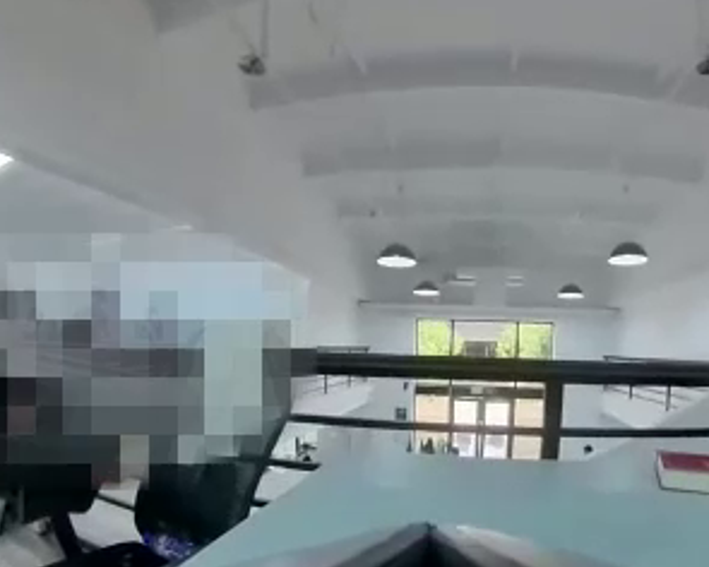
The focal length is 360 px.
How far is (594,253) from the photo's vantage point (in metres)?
5.428

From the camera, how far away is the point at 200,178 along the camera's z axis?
12.379 ft

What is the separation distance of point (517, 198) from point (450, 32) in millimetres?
2787

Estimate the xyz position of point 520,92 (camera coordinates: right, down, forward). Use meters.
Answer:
(1.585, -2.029, 3.347)

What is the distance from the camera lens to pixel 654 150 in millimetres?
3508

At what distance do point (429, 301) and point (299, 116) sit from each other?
12.889 ft

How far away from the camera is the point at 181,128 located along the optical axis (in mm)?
3345

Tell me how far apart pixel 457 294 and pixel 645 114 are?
421.3cm

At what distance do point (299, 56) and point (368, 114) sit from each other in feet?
3.358

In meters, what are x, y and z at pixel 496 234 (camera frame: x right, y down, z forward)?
(2.342, -0.891, 5.840)

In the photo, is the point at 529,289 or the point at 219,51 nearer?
the point at 219,51

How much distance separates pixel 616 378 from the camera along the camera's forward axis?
0.929m

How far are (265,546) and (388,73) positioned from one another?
397.1 centimetres

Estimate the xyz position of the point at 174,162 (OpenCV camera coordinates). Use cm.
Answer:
(-171.1, -116.2, 341.4)

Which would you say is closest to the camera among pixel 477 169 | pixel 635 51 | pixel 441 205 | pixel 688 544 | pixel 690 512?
pixel 688 544

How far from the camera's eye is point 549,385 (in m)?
1.010

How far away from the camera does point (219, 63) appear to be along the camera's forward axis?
334.9 cm

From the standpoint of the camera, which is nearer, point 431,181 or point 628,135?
point 628,135

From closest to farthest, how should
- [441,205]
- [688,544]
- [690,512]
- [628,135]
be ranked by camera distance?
[688,544], [690,512], [628,135], [441,205]

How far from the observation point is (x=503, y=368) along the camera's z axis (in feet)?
3.415

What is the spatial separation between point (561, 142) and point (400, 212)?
102.74 inches

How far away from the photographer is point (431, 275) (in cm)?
650.3
